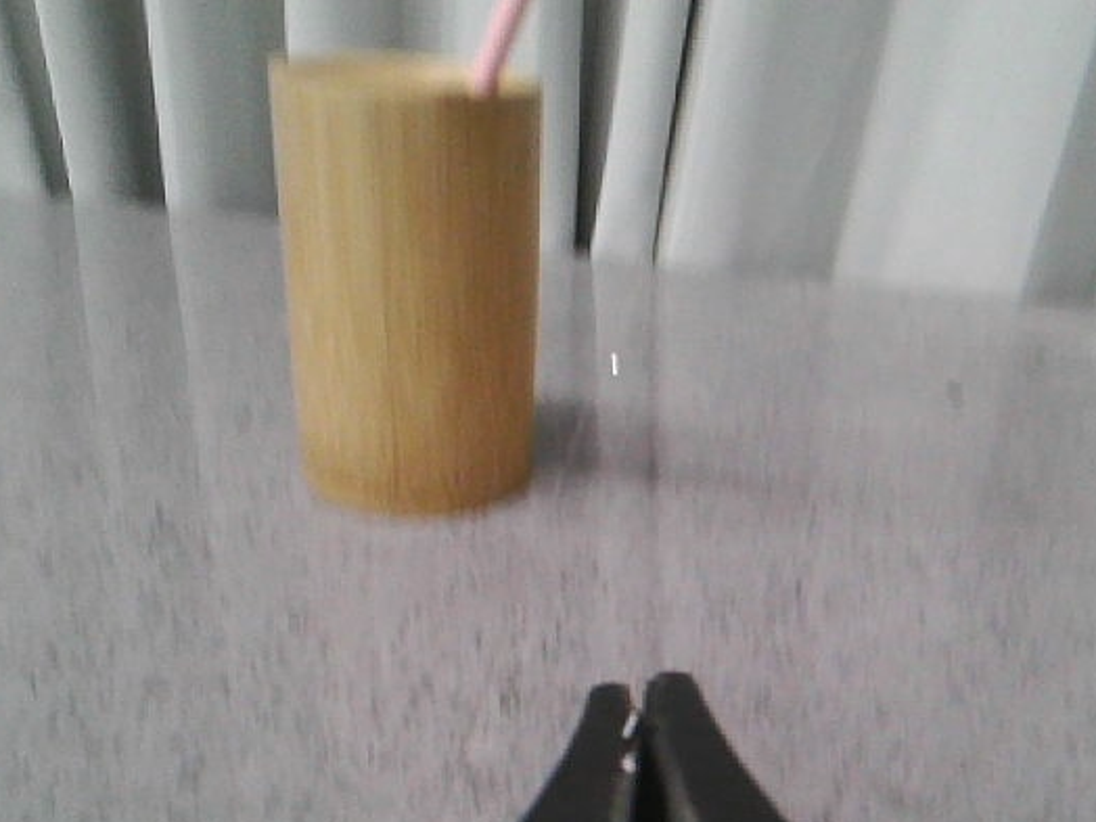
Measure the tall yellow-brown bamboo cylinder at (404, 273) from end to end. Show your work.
Real size ≈ 15.2 cm
Edge pixels: (404, 57), (404, 511)
Size in the image = 511 - 57 = 454 px
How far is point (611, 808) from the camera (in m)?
0.09
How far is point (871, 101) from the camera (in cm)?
65.3
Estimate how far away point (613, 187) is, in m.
0.65
